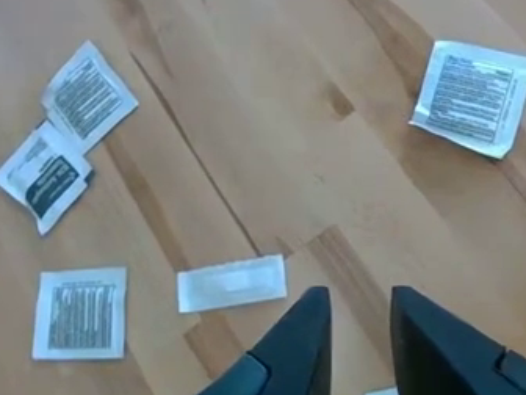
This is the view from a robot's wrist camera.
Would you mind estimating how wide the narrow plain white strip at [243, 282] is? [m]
0.022 m.
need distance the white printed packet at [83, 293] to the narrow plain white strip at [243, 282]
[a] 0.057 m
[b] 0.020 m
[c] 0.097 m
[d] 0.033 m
c
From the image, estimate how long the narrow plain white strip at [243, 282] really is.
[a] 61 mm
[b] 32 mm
a
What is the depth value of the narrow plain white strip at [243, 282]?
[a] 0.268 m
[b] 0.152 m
a
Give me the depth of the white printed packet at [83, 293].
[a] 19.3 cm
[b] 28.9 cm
b
